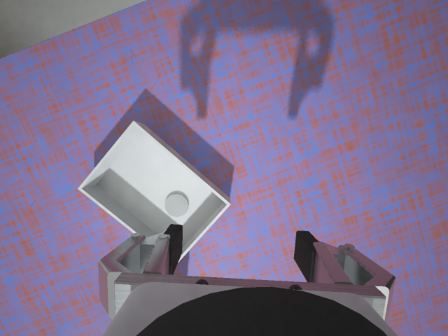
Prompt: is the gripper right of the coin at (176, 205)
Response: yes

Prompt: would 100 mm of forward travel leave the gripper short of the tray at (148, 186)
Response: no

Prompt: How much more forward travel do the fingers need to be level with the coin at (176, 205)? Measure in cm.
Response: 5.9 cm

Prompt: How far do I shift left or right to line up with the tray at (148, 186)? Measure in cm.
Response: 8.5 cm left

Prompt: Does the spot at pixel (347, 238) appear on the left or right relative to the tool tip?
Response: right

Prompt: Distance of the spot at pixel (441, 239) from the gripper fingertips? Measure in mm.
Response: 230 mm

